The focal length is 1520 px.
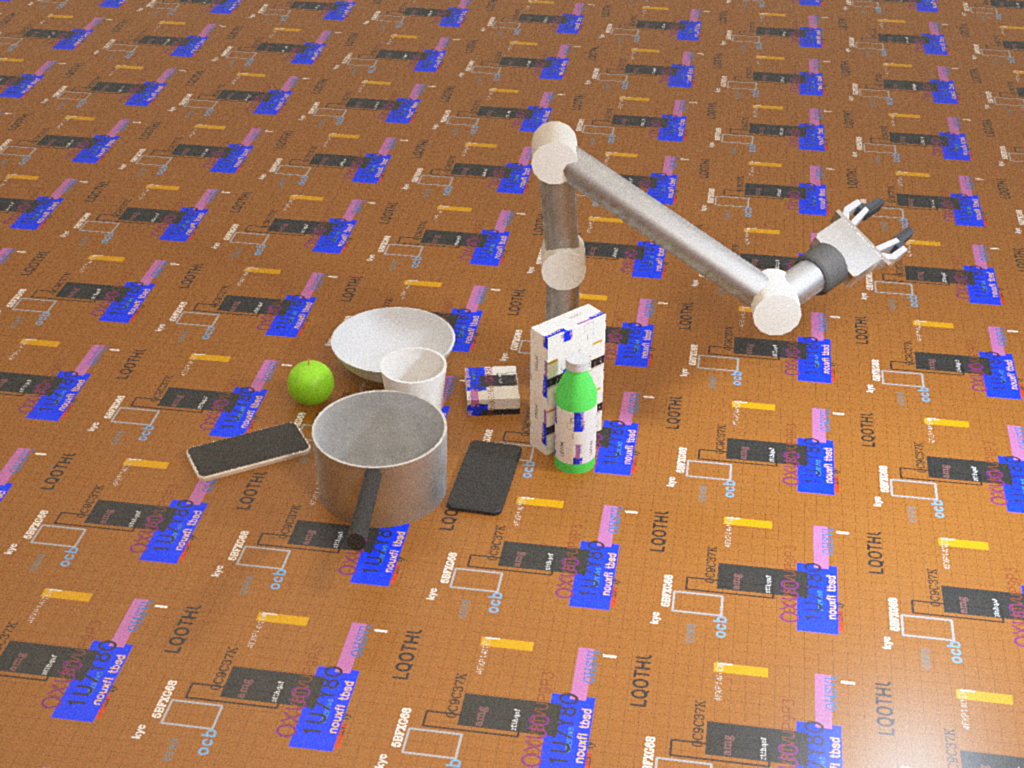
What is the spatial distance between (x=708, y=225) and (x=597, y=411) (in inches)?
25.30

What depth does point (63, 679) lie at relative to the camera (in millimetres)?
1677

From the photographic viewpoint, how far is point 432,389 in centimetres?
199.6

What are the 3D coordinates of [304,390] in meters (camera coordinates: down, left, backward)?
(0.009, 0.285, -2.087)

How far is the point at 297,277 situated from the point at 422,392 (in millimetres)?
522

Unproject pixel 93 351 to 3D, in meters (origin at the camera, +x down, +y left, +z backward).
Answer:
(-0.048, 0.617, -2.241)

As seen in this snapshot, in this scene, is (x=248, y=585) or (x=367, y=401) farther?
(x=367, y=401)

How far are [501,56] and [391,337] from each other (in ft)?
3.797

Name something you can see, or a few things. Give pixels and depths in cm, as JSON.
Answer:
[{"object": "box", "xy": [552, 367], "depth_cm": 195.2}, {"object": "bowl", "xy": [386, 336], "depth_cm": 224.9}]

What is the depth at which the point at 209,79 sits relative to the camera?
3107 mm

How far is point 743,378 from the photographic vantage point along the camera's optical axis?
85.83 inches

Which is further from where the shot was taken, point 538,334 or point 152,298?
point 152,298

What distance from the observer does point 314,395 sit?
2.092m

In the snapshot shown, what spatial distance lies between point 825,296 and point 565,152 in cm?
62.3

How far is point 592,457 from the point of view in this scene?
6.534ft

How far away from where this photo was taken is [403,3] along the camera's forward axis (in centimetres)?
348.3

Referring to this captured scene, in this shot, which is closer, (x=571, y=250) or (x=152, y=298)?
(x=571, y=250)

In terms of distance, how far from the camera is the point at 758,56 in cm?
321.2
